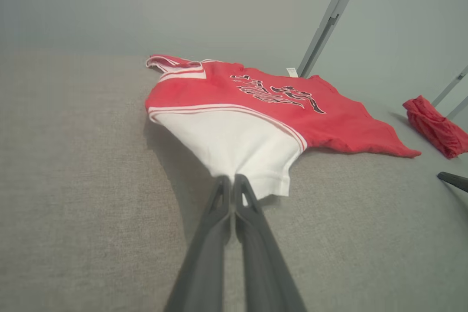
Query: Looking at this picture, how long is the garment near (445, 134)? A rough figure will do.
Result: 152 mm
